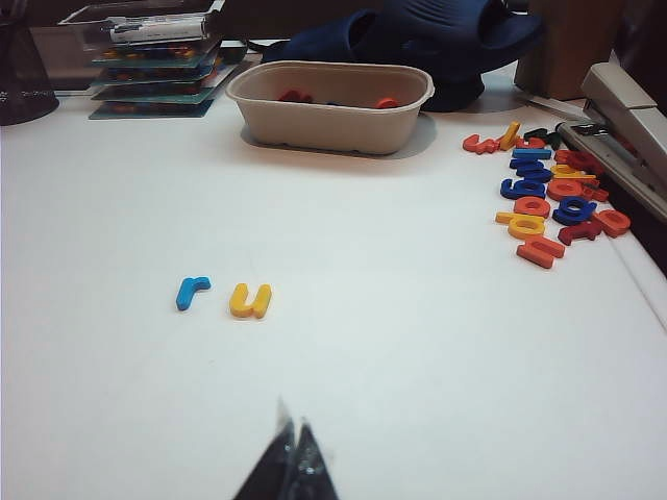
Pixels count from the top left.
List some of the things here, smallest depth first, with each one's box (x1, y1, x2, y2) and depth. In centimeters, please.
- yellow letter: [229, 283, 272, 319]; 27.9 cm
- orange letter: [517, 235, 565, 269]; 31.1 cm
- orange letter: [592, 209, 631, 238]; 32.9 cm
- yellow letter: [495, 213, 545, 240]; 33.9 cm
- grey plastic device: [559, 63, 667, 224]; 37.3 cm
- beige plastic container: [226, 61, 434, 154]; 39.2 cm
- yellow letter: [550, 164, 596, 179]; 39.3 cm
- yellow letter: [499, 121, 520, 151]; 42.7 cm
- cardboard box: [515, 0, 625, 100]; 47.4 cm
- black mesh pen holder: [0, 18, 58, 125]; 52.4 cm
- clear plastic box: [58, 0, 208, 50]; 53.9 cm

